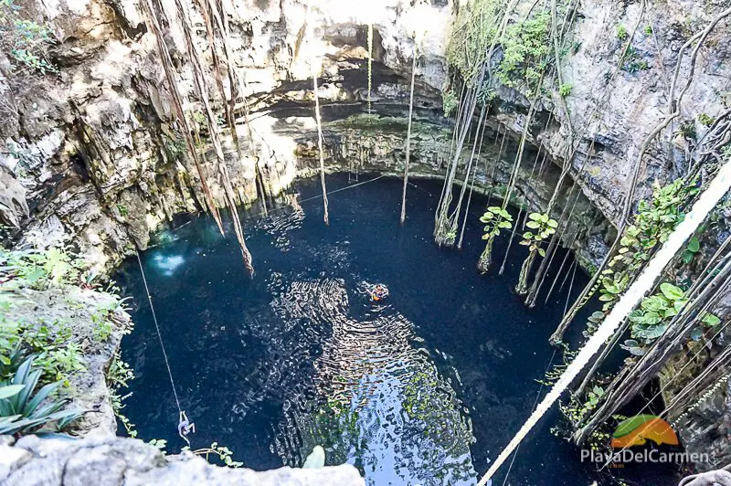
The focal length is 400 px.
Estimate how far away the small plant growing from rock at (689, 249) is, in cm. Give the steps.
Edges: (698, 238), (682, 261)
Real span: about 30.9 cm
Apparent span = sqrt((698 - 682)^2 + (261 - 238)^2) = 28 px
Depth = focal length * real span / apparent span = 400 * 30.9 / 28 = 441.4 cm
